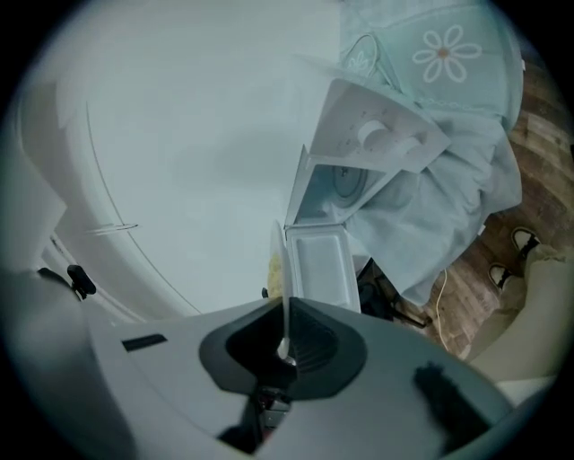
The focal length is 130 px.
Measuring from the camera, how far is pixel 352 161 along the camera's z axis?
0.562 feet

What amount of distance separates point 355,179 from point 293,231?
0.265 m

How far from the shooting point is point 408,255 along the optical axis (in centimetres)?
25.6

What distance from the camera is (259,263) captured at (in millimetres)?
1055

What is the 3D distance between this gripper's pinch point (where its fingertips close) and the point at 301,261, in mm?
356

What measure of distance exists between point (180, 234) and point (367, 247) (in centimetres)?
105.9

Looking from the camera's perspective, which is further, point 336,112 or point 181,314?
point 181,314

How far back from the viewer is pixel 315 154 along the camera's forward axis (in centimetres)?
16.4

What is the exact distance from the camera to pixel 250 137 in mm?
524

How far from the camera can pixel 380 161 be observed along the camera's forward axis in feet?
0.533

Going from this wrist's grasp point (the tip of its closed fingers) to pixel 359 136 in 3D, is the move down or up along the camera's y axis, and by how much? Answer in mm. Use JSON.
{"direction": "up", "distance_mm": 161}

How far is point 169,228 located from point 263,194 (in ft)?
2.250

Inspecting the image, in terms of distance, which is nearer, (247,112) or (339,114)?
(339,114)

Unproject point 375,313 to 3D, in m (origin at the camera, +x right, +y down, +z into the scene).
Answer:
(0.589, 0.563, 0.741)

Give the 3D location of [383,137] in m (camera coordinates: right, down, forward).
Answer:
(0.110, -0.107, 0.120)

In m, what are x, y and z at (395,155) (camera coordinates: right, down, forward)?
(0.152, -0.106, 0.149)

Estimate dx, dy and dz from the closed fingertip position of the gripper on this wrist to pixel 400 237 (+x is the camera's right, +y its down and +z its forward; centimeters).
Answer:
(28.2, -3.4, 17.0)

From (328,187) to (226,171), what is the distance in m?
0.488

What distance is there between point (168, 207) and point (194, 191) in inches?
9.10

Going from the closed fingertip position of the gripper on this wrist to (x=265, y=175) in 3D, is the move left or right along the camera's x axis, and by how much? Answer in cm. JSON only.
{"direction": "left", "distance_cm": 11.1}

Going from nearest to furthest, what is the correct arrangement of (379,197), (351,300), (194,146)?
(379,197), (351,300), (194,146)

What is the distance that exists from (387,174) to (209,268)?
4.097ft

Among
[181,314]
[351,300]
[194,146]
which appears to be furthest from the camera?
[181,314]

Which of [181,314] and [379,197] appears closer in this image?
[379,197]

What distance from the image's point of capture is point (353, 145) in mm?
141

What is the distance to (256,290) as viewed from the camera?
133.9 cm

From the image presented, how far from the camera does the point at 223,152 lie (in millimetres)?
543
